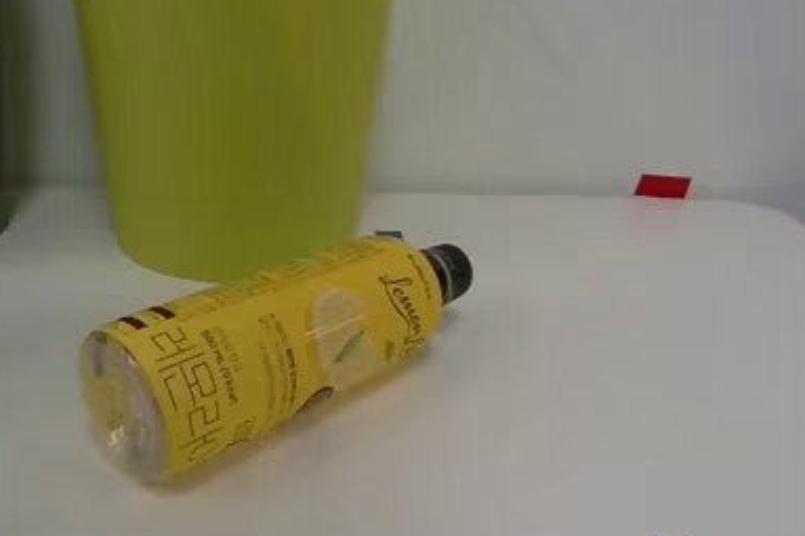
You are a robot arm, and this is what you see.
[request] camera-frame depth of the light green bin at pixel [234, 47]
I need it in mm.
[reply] 414 mm.
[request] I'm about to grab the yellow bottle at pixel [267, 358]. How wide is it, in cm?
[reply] 5.8 cm.
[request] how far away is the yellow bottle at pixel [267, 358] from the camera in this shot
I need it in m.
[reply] 0.319 m.
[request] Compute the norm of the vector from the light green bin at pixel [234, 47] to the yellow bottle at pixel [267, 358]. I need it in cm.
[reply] 18.2 cm.
